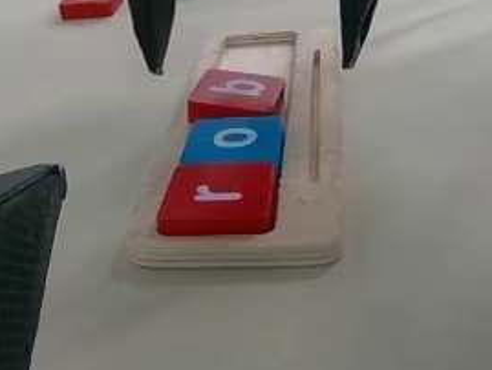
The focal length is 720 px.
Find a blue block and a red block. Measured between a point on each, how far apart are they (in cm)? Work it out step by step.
Blue block: pixel (218, 141), depth ≈ 24.8 cm
Red block: pixel (211, 200), depth ≈ 21.9 cm
Gap across the image ≈ 1.8 cm
Depth gap = 24.8 - 21.9 = 2.9 cm
Distance = sqrt(gap across the image^2 + depth gap^2) = sqrt(1.8^2 + 2.9^2) = 3.4 cm
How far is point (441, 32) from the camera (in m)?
0.349
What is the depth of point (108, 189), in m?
0.251
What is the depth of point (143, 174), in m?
0.256
